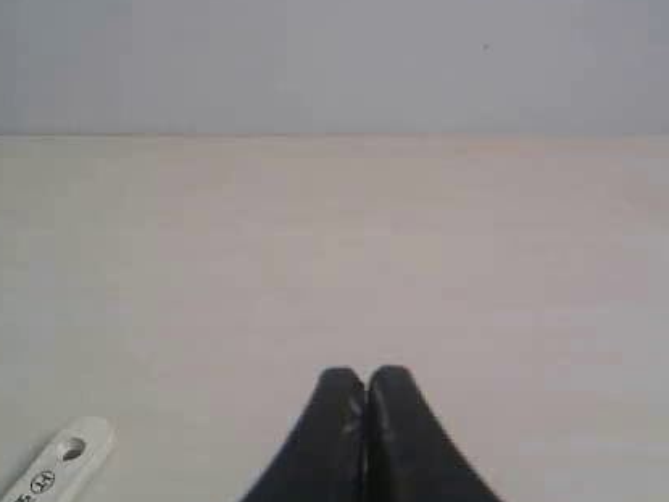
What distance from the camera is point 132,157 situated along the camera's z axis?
64.9 centimetres

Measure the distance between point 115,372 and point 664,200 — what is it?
1.332 ft

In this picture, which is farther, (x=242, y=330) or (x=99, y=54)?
(x=99, y=54)

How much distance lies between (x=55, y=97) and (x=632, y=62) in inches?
18.96

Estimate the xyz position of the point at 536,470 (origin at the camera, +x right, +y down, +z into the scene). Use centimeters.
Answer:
(9.3, 10.0, 37.0)

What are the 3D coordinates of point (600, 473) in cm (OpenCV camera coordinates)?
(12.2, 10.2, 36.9)

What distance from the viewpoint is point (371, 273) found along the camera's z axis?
0.51m

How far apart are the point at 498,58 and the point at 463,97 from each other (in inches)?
1.71

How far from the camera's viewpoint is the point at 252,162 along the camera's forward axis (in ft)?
2.10

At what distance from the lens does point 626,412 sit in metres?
0.40

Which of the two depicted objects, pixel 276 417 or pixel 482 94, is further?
pixel 482 94

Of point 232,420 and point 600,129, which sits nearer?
point 232,420

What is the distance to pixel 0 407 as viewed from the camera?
408mm

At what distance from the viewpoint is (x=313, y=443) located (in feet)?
0.31

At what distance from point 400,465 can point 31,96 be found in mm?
664

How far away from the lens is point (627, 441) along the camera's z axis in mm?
385

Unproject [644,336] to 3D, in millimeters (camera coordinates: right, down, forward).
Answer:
(176, 48, 451)

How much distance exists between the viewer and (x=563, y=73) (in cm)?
64.3

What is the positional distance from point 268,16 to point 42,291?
0.28 meters

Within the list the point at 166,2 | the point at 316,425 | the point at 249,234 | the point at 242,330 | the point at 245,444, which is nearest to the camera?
the point at 316,425

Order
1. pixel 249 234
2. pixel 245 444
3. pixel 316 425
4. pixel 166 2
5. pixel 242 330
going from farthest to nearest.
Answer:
pixel 166 2 → pixel 249 234 → pixel 242 330 → pixel 245 444 → pixel 316 425

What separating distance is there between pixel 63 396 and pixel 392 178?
0.30 metres

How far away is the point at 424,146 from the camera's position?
667 millimetres
